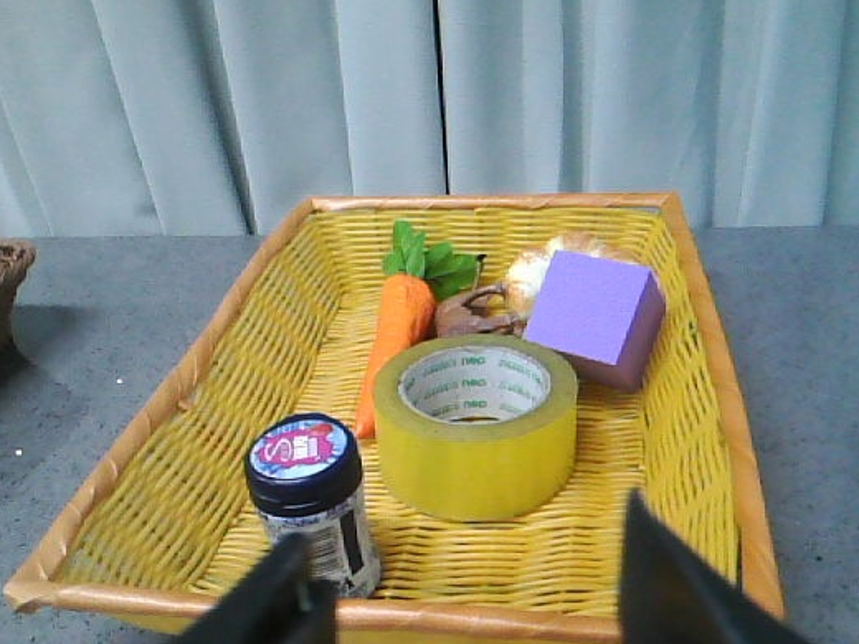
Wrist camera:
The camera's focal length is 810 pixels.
If the toy carrot got shoved toward the purple block near x=598, y=311, would it move to the right from the camera's view?
Answer:
yes
Moving the jar only sideways to close the gap with the purple block near x=598, y=311, does it go left or right?
Answer:
right
Scanning upward from the bottom edge of the image, which of the jar or the purple block near x=598, y=311 do you hit last?
Answer:
the purple block
If a radar at the camera scanned the scene, which of the toy carrot or the jar would give the longer echo delay?
Answer:
the toy carrot
After an up-down flip of the picture, where would the tape sit relative to the jar: left or right?
Answer:
right
